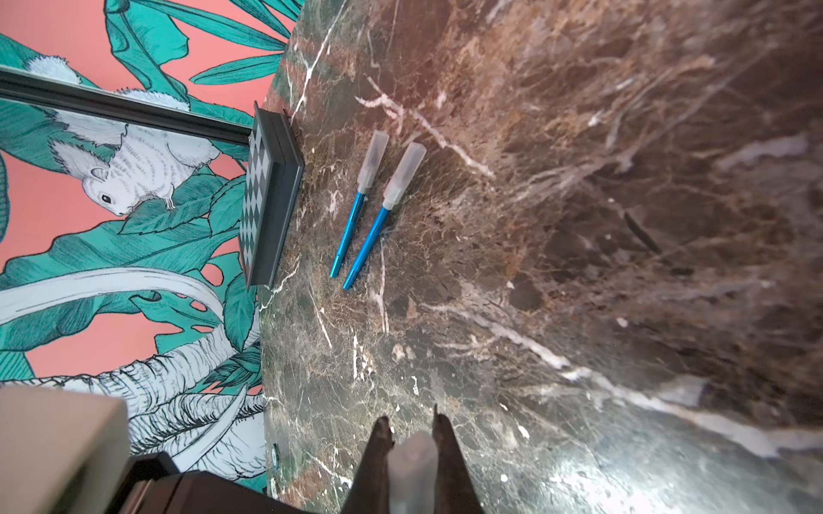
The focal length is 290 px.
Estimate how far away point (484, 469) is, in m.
0.156
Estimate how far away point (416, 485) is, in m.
0.074
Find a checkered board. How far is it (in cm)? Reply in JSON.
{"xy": [275, 159], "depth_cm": 34.9}
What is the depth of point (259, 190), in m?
0.393
